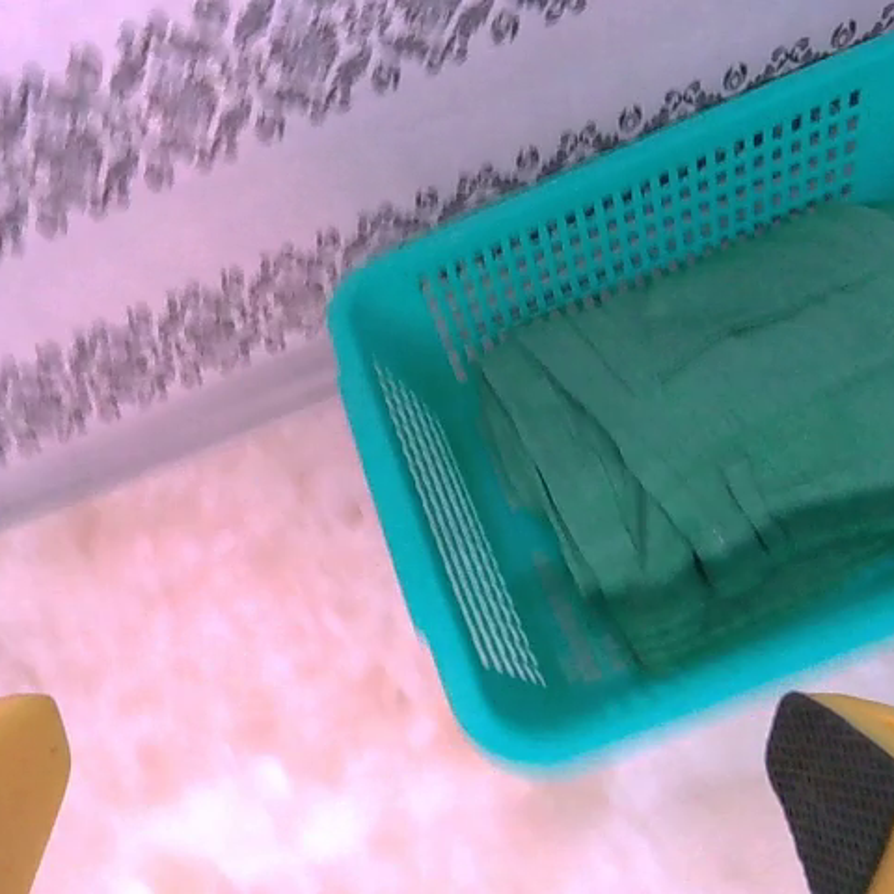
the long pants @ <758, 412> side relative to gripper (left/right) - right
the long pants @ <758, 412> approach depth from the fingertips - 23 centimeters
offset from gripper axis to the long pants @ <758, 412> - right by 15 centimeters, down by 5 centimeters
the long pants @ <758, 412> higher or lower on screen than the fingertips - higher
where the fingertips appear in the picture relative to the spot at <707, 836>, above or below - above
